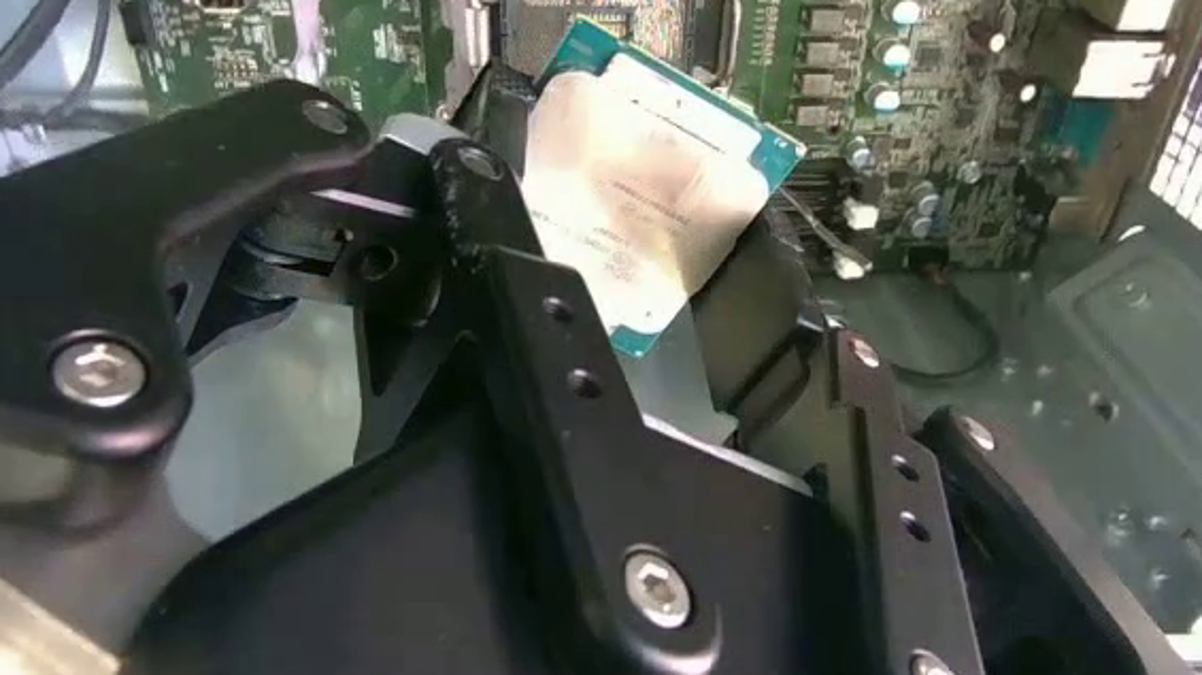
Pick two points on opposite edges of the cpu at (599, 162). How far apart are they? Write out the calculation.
True size: about 4.4 cm
Opposite edges: (530, 110), (724, 256)
Size in the image = sqrt((724 - 530)^2 + (256 - 110)^2) = 243 px
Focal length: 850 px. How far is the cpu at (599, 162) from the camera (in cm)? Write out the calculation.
Distance = focal length * true size / size in the image = 850 * 4.4 / 243 = 15.4 cm
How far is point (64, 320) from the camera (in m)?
0.065
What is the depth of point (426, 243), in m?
0.110
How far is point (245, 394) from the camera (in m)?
0.256
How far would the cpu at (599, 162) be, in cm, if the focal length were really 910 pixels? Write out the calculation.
Distance = focal length * true size / size in the image = 910 * 4.4 / 243 = 16.5 cm
